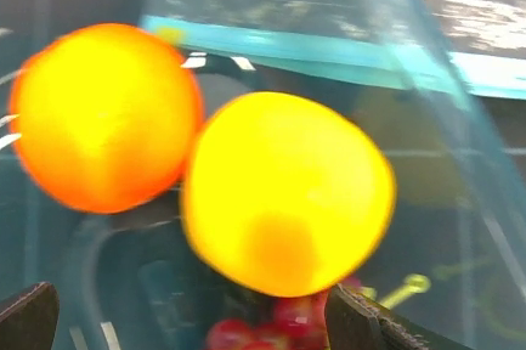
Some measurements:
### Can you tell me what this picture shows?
It is a blurry close-up of an orange round item and a yellow one beside it in what looks like a clear container, with some small red round items below and dark gripper fingertips at the bottom edge.

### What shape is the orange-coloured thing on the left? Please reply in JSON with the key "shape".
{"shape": "round"}

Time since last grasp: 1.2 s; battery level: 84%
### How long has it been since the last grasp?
It has been 1.2 s since the last grasp.

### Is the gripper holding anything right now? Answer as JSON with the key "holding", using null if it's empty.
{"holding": null}

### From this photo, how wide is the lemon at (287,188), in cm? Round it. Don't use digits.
eight centimetres

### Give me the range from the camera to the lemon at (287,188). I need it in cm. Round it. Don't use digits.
sixteen centimetres

